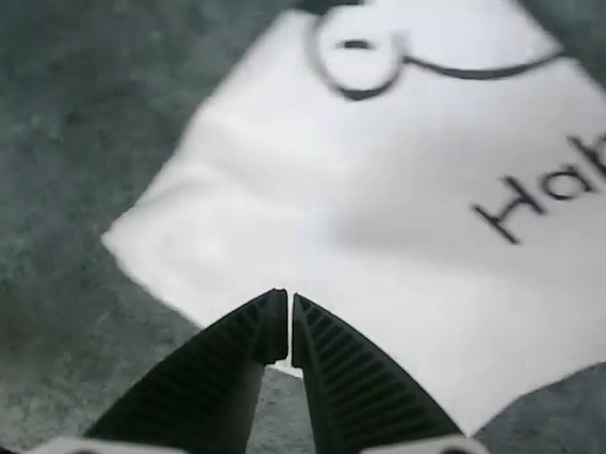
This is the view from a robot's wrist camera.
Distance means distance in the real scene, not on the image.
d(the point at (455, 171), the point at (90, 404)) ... 20 cm
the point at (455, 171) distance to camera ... 16 cm
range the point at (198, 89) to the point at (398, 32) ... 7 cm
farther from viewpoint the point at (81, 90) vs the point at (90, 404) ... the point at (90, 404)
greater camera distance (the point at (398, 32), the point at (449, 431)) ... the point at (398, 32)
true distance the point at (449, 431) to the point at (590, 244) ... 13 cm
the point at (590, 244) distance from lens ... 17 cm
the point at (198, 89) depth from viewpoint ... 16 cm
